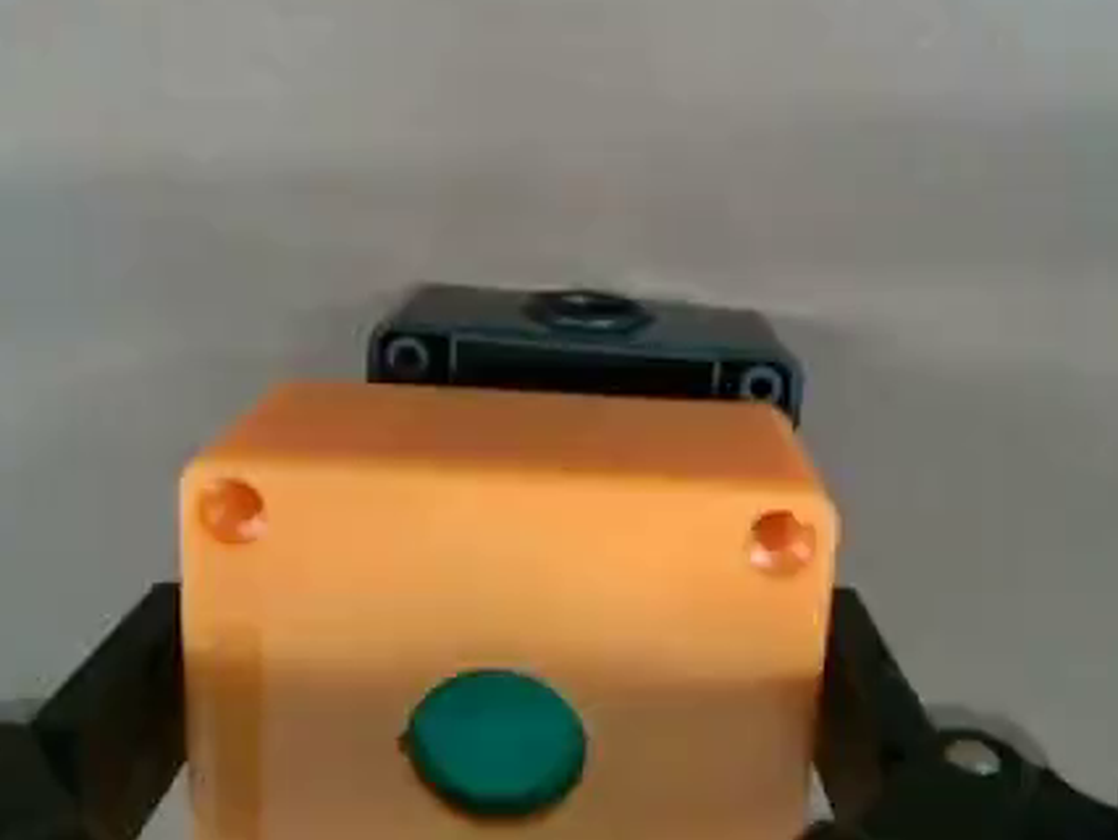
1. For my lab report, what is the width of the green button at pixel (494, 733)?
approx. 0.9 in
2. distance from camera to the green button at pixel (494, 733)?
approx. 4.6 in
